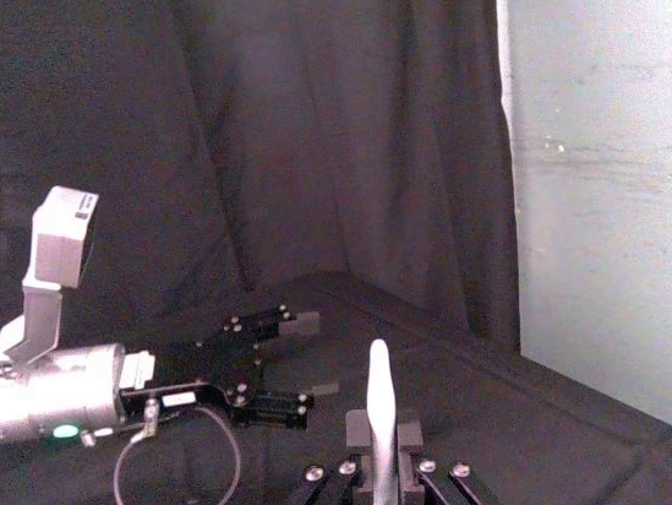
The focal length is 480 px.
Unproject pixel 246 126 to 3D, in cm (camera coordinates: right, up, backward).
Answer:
(-13.6, 19.2, -73.5)

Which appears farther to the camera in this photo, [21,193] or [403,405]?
[21,193]

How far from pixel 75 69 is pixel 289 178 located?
32.6cm

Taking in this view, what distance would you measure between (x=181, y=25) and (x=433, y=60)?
378 millimetres

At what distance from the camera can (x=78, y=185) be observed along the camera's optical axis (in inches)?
26.19

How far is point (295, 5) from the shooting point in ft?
2.305

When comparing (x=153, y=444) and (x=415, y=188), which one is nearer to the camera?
(x=153, y=444)

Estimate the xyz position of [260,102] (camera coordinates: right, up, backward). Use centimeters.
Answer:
(-11.5, 22.8, -72.9)

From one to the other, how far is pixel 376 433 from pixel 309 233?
26.69 inches

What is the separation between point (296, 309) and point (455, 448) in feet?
1.103

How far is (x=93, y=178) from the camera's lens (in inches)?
26.33

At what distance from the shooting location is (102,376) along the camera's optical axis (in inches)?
12.86

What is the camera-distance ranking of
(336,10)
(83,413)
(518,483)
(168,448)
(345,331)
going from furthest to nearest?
(336,10) → (345,331) → (168,448) → (518,483) → (83,413)

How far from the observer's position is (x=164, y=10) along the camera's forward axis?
0.644m

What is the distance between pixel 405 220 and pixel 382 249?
65 millimetres

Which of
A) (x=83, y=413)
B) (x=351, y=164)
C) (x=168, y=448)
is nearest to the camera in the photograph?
(x=83, y=413)

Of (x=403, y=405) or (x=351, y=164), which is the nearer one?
(x=403, y=405)

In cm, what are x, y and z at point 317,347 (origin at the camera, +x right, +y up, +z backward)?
(-2.3, -11.9, -60.8)

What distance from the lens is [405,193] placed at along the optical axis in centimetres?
82.1

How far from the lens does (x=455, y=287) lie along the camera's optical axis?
892mm

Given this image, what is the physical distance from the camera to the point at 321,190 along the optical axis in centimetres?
79.8

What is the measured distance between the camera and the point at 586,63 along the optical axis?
2.160 feet

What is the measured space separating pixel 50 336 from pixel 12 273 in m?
0.470
